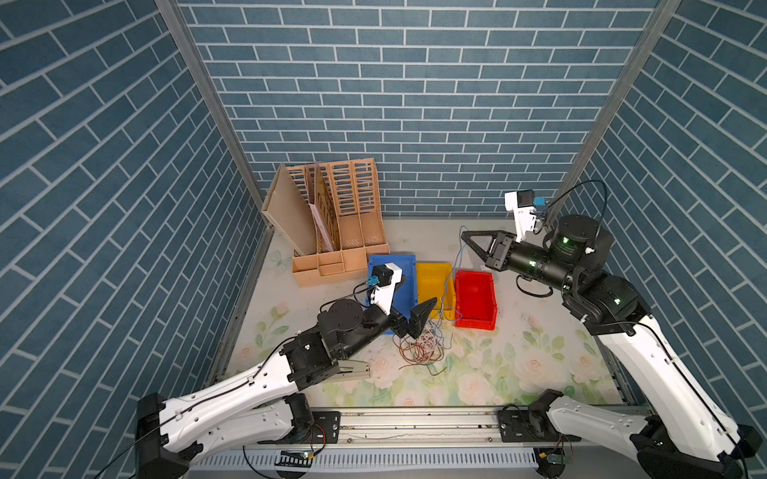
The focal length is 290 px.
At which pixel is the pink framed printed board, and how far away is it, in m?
(320, 210), 0.904 m
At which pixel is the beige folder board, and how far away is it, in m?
(285, 204), 0.990 m
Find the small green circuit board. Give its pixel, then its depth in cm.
(556, 459), 71.8 cm
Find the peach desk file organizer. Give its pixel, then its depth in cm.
(337, 203), 116.1 cm
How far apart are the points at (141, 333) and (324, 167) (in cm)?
67.8
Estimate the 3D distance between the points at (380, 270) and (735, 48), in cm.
82.6
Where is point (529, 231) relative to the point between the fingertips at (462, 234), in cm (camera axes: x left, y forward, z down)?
-10.3, -6.3, -0.4
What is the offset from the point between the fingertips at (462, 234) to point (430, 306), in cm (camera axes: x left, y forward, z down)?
6.3, 1.3, 14.4
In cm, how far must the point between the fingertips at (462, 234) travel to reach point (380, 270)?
18.0
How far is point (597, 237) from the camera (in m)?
0.40
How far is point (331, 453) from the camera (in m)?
0.72
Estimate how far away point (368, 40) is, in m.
0.78
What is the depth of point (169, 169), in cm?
72.5
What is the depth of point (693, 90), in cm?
66.8
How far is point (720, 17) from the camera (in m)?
0.62
